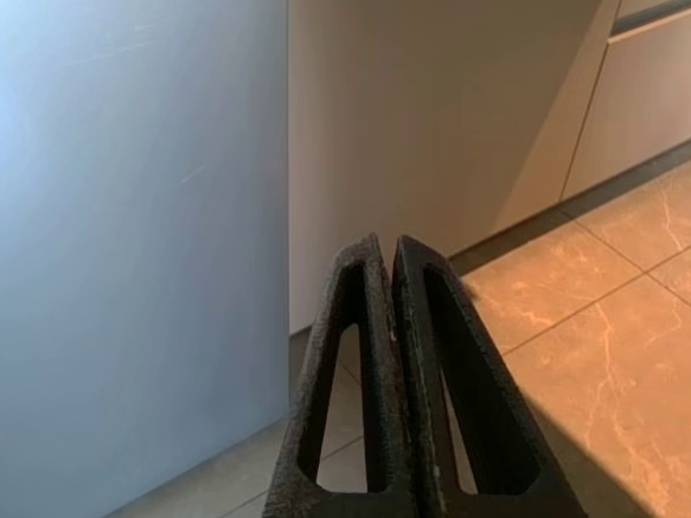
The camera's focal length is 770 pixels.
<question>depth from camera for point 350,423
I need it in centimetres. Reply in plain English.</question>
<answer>The distance between the lens and point 350,423 is 111.9 centimetres.</answer>
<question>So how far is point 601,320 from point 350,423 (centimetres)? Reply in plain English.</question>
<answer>The vector from point 601,320 to point 350,423 has a length of 46.4 centimetres.</answer>
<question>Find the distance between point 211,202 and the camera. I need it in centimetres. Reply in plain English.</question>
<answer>Looking through the camera, point 211,202 is about 77.0 centimetres away.</answer>
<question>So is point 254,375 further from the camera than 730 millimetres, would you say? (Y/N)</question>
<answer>Y.</answer>
